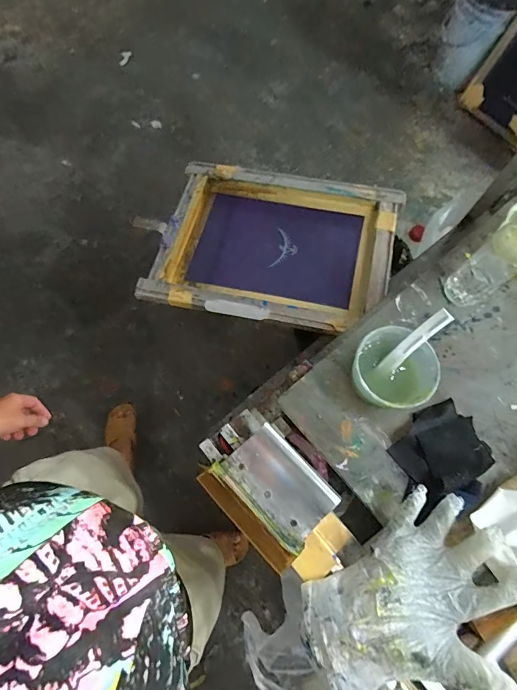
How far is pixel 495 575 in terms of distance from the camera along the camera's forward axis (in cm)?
47.1

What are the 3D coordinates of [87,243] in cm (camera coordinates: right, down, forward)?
(-74.6, -44.4, 169.0)

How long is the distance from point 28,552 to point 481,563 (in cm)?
49.6

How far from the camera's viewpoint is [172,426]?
1.479 meters

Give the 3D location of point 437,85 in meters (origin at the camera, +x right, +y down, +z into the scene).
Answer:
(0.905, -1.311, 1.952)

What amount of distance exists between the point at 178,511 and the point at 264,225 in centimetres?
93.1

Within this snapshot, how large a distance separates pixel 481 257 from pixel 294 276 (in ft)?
1.163

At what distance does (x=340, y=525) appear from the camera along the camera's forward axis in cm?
53.6

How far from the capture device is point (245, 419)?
578 mm

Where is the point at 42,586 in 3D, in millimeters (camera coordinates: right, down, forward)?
(-158, 176, 282)

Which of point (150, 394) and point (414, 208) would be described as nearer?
point (150, 394)

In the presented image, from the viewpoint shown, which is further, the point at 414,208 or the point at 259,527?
the point at 414,208

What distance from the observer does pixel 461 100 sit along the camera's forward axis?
1917 millimetres

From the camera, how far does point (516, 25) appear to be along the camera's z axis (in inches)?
67.03

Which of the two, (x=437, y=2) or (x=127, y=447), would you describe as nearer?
(x=127, y=447)

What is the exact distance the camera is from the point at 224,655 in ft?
3.929

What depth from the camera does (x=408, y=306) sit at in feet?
2.128

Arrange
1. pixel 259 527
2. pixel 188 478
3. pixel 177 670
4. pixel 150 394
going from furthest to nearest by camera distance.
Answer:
pixel 150 394, pixel 188 478, pixel 259 527, pixel 177 670

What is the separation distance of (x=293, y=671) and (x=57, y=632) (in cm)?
71.3

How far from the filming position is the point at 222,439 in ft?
1.800

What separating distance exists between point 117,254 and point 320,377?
1.309 metres

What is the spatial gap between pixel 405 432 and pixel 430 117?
1.982 meters

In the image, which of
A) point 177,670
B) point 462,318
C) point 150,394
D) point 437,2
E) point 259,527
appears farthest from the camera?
point 437,2
